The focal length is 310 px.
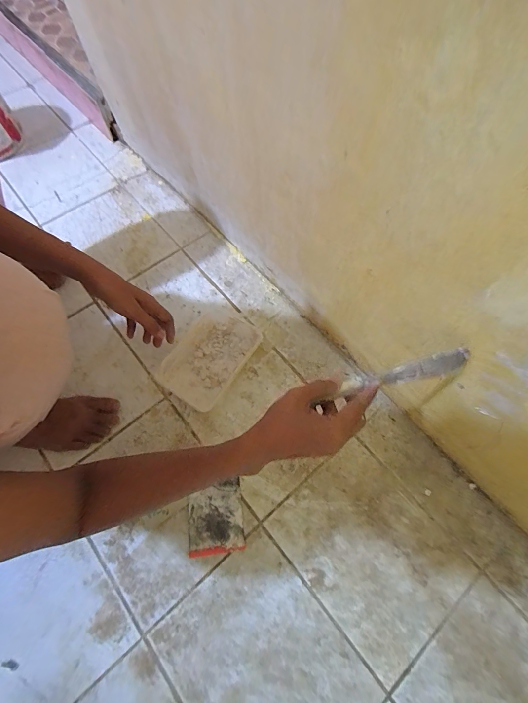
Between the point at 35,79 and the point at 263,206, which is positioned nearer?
the point at 263,206

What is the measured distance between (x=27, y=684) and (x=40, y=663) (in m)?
0.022

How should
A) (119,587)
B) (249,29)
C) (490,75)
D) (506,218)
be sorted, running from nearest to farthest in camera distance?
(490,75) → (506,218) → (249,29) → (119,587)

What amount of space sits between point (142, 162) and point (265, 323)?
53.1cm

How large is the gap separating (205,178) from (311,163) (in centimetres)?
30.6

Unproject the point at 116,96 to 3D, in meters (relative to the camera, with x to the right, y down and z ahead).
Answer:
(-0.311, -0.537, 0.651)

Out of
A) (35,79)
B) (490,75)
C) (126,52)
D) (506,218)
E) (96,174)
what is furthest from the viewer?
(35,79)

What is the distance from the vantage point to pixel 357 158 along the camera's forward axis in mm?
289

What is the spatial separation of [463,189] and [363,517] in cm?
43.7

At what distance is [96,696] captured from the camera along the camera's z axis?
15.15 inches

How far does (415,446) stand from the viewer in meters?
0.504

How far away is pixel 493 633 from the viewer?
16.24 inches

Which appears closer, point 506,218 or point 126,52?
point 506,218

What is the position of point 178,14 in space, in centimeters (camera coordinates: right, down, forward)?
(-9.5, -37.7, 34.6)

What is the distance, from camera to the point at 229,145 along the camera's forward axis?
434 mm

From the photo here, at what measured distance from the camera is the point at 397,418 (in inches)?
20.45

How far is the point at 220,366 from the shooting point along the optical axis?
1.758 feet

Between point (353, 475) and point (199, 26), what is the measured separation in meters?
0.605

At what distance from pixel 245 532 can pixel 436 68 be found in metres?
0.534

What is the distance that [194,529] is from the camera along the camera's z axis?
0.450m

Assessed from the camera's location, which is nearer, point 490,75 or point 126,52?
point 490,75

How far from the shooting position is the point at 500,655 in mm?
404

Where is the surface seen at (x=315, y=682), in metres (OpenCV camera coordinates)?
(0.065, 0.419, 0.392)
